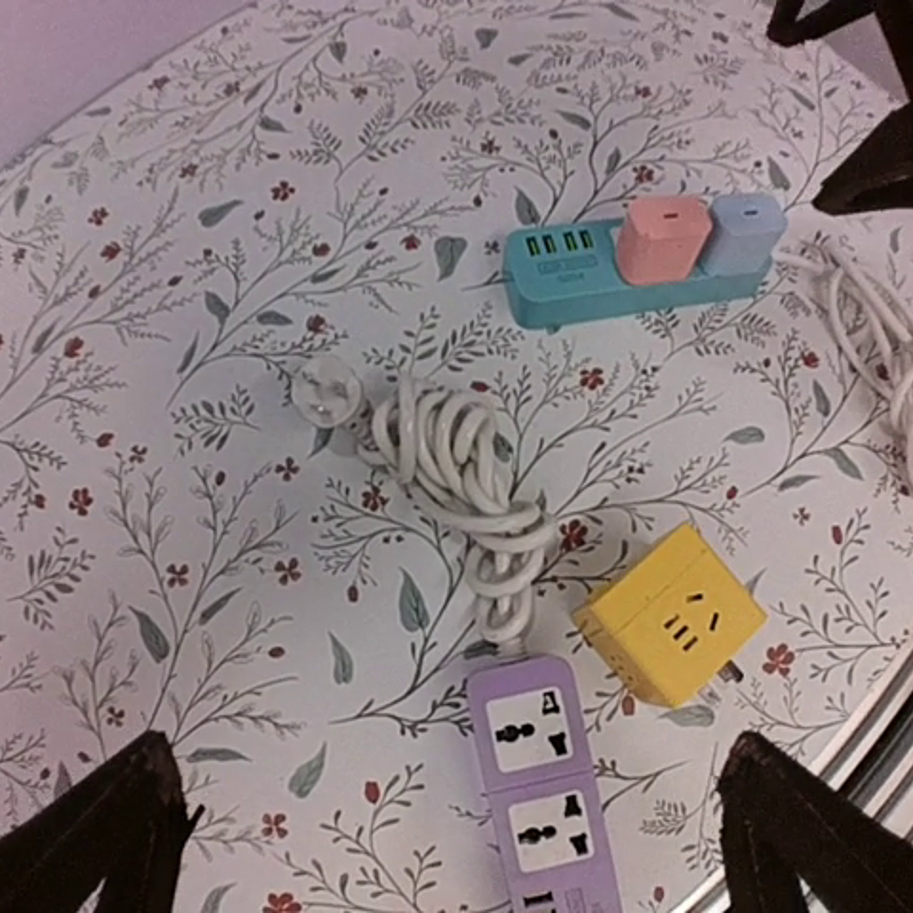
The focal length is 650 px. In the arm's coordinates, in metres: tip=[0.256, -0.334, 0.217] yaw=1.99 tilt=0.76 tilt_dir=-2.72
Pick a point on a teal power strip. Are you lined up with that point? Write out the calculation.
Teal power strip: pixel (562, 274)
Where the gripper would land if lowered straight down: (452, 697)
Error right in the image ≈ 0.058 m
Error up in the image ≈ 0.217 m
Image right, in the arm's axes = (cos(yaw), sin(yaw)) = (cos(1.99), sin(1.99)) = (-0.407, 0.913)
Image up, in the arm's axes = (-sin(yaw), cos(yaw)) = (-0.913, -0.407)
Move = error right × image right + error up × image up = 0.058 × (-0.407, 0.913) + 0.217 × (-0.913, -0.407) = (-0.222, -0.035) m
New position = tip + move = (0.256, -0.334) + (-0.222, -0.035) = (0.034, -0.369) m
Length of the move = √((-0.222)² + (-0.035)²) = 0.225 m
Lined up (within 0.02 m)? 0.225 ≥ 0.02, so no
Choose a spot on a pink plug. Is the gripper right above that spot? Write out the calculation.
Pink plug: pixel (664, 233)
Where the gripper would land if lowered straight down: (452, 697)
Error right in the image ≈ 0.104 m
Error up in the image ≈ 0.216 m
Image right, in the arm's axes = (cos(yaw), sin(yaw)) = (cos(1.99), sin(1.99)) = (-0.407, 0.913)
Image up, in the arm's axes = (-sin(yaw), cos(yaw)) = (-0.913, -0.407)
Move = error right × image right + error up × image up = 0.104 × (-0.407, 0.913) + 0.216 × (-0.913, -0.407) = (-0.240, 0.007) m
New position = tip + move = (0.256, -0.334) + (-0.240, 0.007) = (0.016, -0.327) m
Length of the move = √((-0.240)² + 0.007²) = 0.240 m
Lined up (within 0.02 m)? 0.240 ≥ 0.02, so no
